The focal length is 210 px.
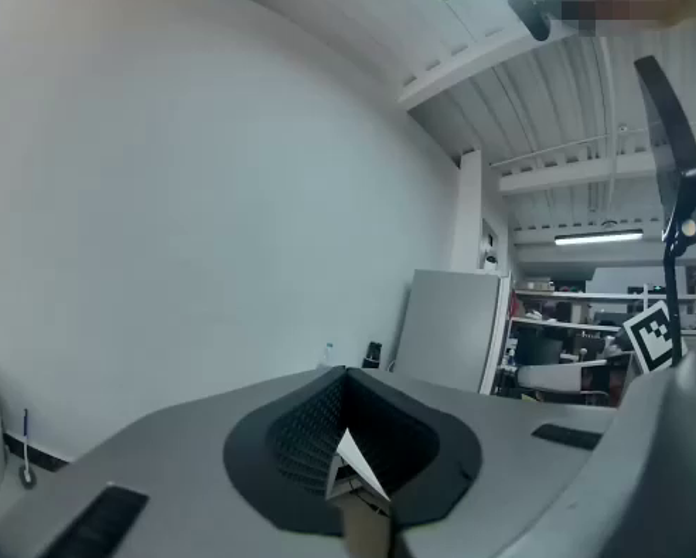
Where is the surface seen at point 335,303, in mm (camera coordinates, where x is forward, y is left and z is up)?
(1097, 61, -127)

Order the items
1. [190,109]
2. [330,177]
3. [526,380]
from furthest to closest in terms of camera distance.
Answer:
[526,380] → [330,177] → [190,109]

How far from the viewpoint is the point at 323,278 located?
1.042 meters

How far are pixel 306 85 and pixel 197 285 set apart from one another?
1134 mm

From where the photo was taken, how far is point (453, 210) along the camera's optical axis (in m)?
1.815

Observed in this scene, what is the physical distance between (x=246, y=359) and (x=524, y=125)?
8.670 ft

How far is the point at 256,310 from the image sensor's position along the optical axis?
33.90 inches

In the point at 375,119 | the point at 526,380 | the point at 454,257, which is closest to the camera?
the point at 375,119

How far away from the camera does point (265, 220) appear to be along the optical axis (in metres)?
0.855

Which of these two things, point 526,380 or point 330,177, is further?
point 526,380

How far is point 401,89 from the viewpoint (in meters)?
1.314

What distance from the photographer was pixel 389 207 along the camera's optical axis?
4.245ft

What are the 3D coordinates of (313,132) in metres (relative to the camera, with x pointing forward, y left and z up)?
(0.944, 0.180, 0.745)

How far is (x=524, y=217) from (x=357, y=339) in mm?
3336

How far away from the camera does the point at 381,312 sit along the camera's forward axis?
1.301 m

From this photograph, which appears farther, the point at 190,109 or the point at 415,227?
the point at 415,227

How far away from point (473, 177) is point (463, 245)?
72.9 cm

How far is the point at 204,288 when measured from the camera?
0.733 meters

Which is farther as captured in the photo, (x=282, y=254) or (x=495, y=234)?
(x=495, y=234)

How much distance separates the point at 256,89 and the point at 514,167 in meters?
2.583

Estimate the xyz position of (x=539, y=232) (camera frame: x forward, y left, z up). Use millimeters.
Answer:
(2826, -3210, 700)

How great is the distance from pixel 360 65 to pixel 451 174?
126.9 cm

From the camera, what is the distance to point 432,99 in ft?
4.561
